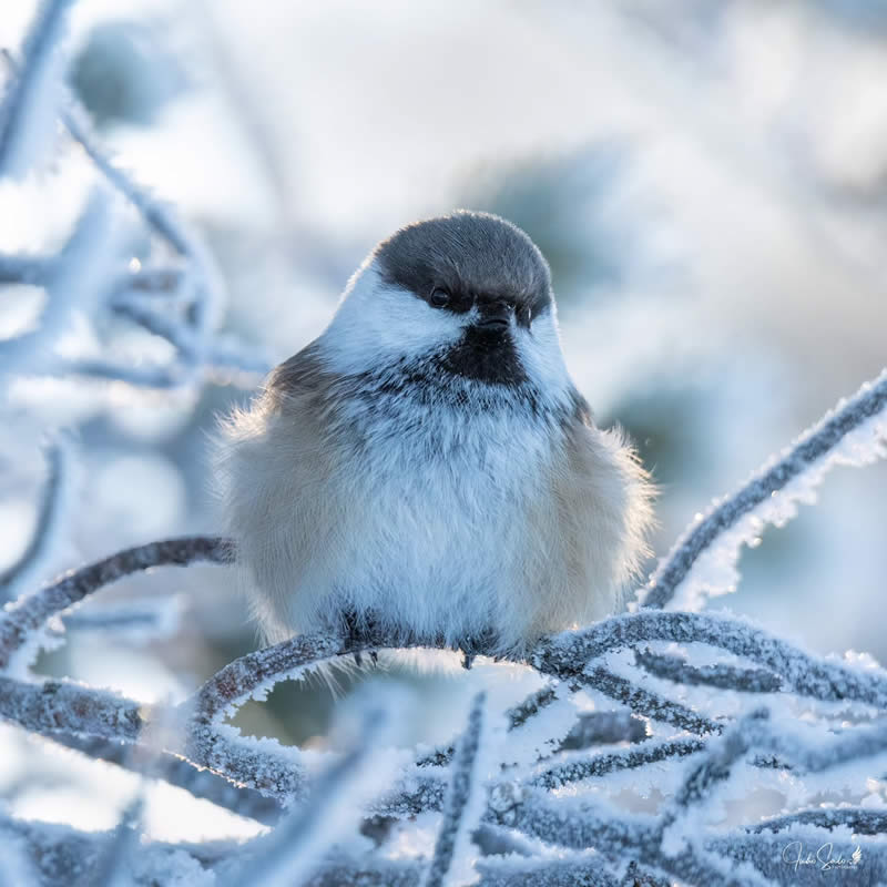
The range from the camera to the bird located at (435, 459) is 11.9 inches.
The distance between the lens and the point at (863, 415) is 9.5 inches.
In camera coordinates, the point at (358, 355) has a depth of 12.6 inches.
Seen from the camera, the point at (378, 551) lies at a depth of 11.7 inches.
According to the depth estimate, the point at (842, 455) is 9.7 inches from the camera.
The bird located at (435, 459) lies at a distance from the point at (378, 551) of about 0.8 inches.
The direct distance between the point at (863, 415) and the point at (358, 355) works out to 4.3 inches.
